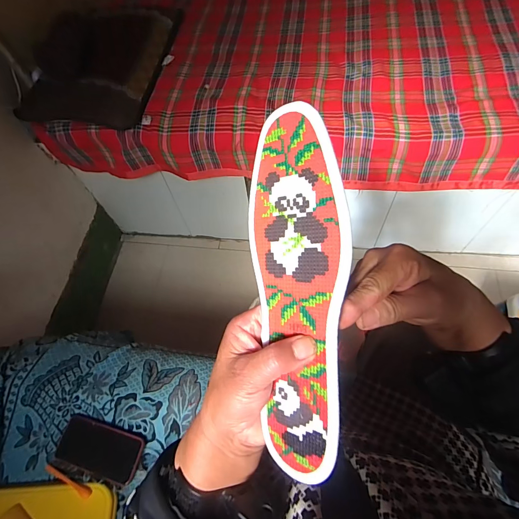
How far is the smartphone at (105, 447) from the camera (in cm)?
59.7
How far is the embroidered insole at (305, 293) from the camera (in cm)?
20.8
